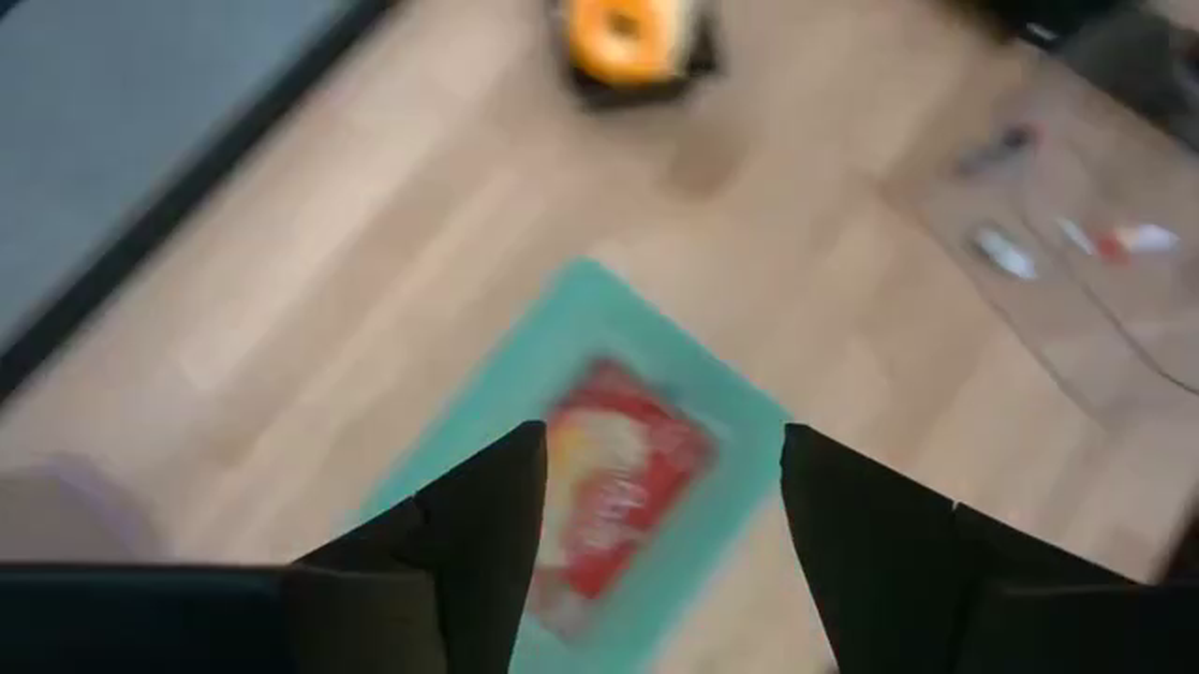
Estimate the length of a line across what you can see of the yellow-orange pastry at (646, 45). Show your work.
True size ≈ 8.8 cm
Opposite edges: (568, 45), (692, 45)
Size in pixels = 692 − 568 = 124 px
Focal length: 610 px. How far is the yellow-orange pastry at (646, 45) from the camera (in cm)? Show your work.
Distance = focal length × true size ÷ size in pixels = 610 × 8.8 ÷ 124 = 43.3 cm
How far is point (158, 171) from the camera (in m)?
0.437
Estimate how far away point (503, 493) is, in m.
0.078
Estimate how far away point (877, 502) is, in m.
0.075
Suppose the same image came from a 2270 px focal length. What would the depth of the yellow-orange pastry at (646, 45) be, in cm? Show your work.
Distance = focal length × true size ÷ size in pixels = 2270 × 8.8 ÷ 124 = 161.1 cm
